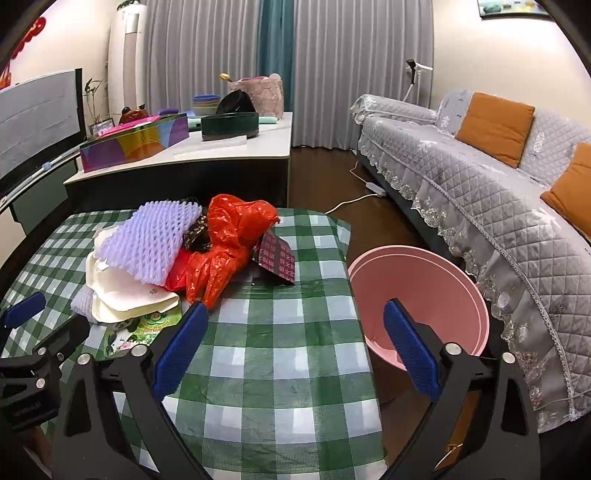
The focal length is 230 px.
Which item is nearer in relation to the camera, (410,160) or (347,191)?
(410,160)

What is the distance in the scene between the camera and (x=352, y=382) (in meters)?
0.169

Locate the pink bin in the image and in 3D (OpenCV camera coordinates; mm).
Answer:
(425, 288), at (258, 92, 391)

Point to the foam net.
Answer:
(155, 240)

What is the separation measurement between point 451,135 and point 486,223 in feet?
3.811

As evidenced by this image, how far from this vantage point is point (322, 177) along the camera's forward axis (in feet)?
4.778

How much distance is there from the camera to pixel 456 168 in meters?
0.560

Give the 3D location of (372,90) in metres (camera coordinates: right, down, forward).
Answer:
(0.756, -1.490, 1.763)

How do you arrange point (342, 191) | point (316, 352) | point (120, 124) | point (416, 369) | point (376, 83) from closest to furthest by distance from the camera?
point (416, 369), point (316, 352), point (120, 124), point (342, 191), point (376, 83)

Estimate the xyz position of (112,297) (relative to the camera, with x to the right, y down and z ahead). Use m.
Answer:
(-0.207, 0.062, 0.189)

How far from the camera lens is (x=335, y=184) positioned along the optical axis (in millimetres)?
1358

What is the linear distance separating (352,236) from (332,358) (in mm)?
756

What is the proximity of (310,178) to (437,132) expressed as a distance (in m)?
0.961

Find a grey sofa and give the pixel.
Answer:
(480, 177)

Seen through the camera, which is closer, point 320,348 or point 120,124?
point 320,348

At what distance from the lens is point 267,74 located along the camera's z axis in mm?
1615

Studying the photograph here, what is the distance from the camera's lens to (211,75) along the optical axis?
1.631 meters

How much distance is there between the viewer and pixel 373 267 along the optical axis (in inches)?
15.13

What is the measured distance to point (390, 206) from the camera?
114.3 cm

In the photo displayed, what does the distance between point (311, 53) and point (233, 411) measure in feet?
7.804
